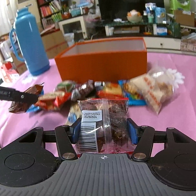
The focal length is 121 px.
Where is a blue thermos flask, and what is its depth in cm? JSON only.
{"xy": [29, 46], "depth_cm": 46.6}
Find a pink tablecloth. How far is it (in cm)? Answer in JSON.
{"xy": [192, 113], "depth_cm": 22.5}
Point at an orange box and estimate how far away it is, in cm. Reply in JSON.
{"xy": [103, 62], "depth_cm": 32.8}
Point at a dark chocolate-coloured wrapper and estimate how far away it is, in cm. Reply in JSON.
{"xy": [84, 89], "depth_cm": 28.4}
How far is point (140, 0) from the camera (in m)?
1.343
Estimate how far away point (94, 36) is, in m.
1.674
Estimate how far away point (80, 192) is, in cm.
3.6
